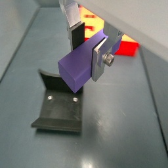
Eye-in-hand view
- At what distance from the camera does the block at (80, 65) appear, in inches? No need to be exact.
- It's roughly 5 inches from the lens.
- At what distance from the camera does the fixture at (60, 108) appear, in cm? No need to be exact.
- About 29 centimeters.
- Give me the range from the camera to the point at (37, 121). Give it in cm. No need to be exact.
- Its depth is about 26 centimeters.
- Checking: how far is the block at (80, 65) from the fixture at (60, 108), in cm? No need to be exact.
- 18 centimeters
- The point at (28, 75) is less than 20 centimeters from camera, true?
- No
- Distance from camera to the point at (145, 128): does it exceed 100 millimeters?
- Yes
